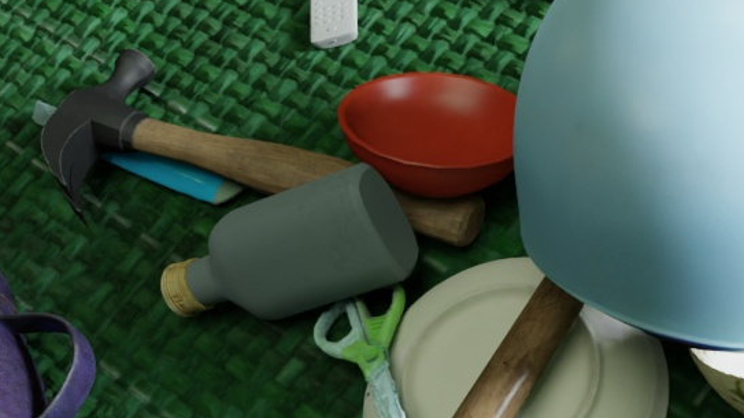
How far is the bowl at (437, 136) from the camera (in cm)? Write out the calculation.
Edge pixels: (338, 123), (514, 123)
Actual span across the line of sight: about 10.8 cm
Apparent span = 514 - 338 = 176 px
Focal length: about 1260 px
Depth = focal length * actual span / apparent span = 1260 * 10.8 / 176 = 77.3 cm
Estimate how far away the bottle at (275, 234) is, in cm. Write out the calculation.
Edge pixels: (164, 300), (404, 215)
Actual span across the line of sight: about 15.5 cm
Apparent span = sqrt((404 - 164)^2 + (300 - 215)^2) = 255 px
Depth = focal length * actual span / apparent span = 1260 * 15.5 / 255 = 76.6 cm
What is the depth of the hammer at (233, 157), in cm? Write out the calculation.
Edge pixels: (46, 159), (481, 198)
Actual span across the line of sight: about 28.4 cm
Apparent span = sqrt((481 - 46)^2 + (198 - 159)^2) = 437 px
Depth = focal length * actual span / apparent span = 1260 * 28.4 / 437 = 81.9 cm
